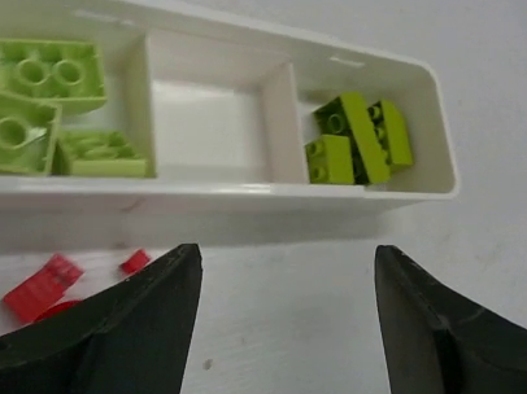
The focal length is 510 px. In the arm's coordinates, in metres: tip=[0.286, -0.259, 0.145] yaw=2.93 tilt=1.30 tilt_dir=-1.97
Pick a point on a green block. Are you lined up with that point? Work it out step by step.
Green block: pixel (9, 138)
Where the gripper would land if it went straight down: (151, 312)
Offset right in the image ≈ -0.078 m
Offset up in the image ≈ 0.059 m
Image right, in the arm's axes = (cos(yaw), sin(yaw)) = (cos(2.93), sin(2.93)) = (-0.978, 0.210)
Image up, in the arm's axes = (-sin(yaw), cos(yaw)) = (-0.210, -0.978)
Move = offset right · image right + offset up · image up = -0.078 · (-0.978, 0.210) + 0.059 · (-0.210, -0.978) = (0.064, -0.074) m
Goal = tip + move = (0.286, -0.259) + (0.064, -0.074) = (0.350, -0.333) m
Length of the move = √(0.064² + (-0.074)²) = 0.098 m
Lined up (within 0.02 m)? 0.098 ≥ 0.02, so no
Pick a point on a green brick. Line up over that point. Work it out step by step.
Green brick: pixel (87, 153)
Where the gripper would land if it went straight down: (151, 312)
Offset right in the image ≈ -0.048 m
Offset up in the image ≈ 0.062 m
Image right, in the arm's axes = (cos(yaw), sin(yaw)) = (cos(2.93), sin(2.93)) = (-0.978, 0.210)
Image up, in the arm's axes = (-sin(yaw), cos(yaw)) = (-0.210, -0.978)
Move = offset right · image right + offset up · image up = -0.048 · (-0.978, 0.210) + 0.062 · (-0.210, -0.978) = (0.034, -0.071) m
Goal = tip + move = (0.286, -0.259) + (0.034, -0.071) = (0.320, -0.330) m
Length of the move = √(0.034² + (-0.071)²) = 0.079 m
Already lined up (within 0.02 m)? 0.079 ≥ 0.02, so no
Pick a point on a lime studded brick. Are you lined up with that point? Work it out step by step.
Lime studded brick: pixel (391, 127)
Where the gripper would land if it went straight down: (151, 312)
Offset right in the image ≈ 0.141 m
Offset up in the image ≈ 0.133 m
Image right, in the arm's axes = (cos(yaw), sin(yaw)) = (cos(2.93), sin(2.93)) = (-0.978, 0.210)
Image up, in the arm's axes = (-sin(yaw), cos(yaw)) = (-0.210, -0.978)
Move = offset right · image right + offset up · image up = 0.141 · (-0.978, 0.210) + 0.133 · (-0.210, -0.978) = (-0.166, -0.100) m
Goal = tip + move = (0.286, -0.259) + (-0.166, -0.100) = (0.120, -0.359) m
Length of the move = √((-0.166)² + (-0.100)²) = 0.194 m
Lined up (within 0.02 m)? 0.194 ≥ 0.02, so no
